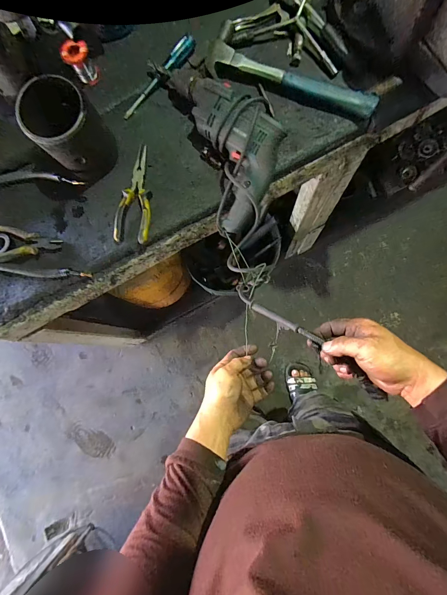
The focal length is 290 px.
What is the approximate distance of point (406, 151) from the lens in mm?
1015

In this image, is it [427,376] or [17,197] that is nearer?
[427,376]

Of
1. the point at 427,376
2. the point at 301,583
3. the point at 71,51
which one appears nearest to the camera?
the point at 301,583

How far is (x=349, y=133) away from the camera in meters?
0.536

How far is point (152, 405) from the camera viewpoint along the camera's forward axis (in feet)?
4.064

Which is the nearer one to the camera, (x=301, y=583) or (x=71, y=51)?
(x=301, y=583)

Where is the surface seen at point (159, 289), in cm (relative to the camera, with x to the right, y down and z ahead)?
(-19.7, -2.5, 90.9)

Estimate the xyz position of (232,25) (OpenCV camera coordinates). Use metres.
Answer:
(0.016, -0.498, 0.537)

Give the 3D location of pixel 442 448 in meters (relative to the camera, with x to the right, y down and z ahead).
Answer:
(0.251, 0.173, 0.336)

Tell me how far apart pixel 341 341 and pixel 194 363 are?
95.7cm

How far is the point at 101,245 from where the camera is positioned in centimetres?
55.1

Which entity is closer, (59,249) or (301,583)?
(301,583)

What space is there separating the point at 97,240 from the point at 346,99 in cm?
51.0

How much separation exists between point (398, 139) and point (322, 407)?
949mm

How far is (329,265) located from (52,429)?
1341mm

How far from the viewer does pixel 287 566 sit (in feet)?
0.694

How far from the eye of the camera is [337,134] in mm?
532

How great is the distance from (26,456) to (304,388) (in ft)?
3.796

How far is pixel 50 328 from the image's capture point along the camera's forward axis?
646 millimetres

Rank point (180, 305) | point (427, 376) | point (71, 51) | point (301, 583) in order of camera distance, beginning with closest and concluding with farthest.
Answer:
point (301, 583) < point (427, 376) < point (71, 51) < point (180, 305)

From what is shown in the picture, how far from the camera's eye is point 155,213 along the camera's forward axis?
0.554 m

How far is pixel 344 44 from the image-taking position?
515 mm

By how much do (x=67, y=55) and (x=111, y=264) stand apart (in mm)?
378
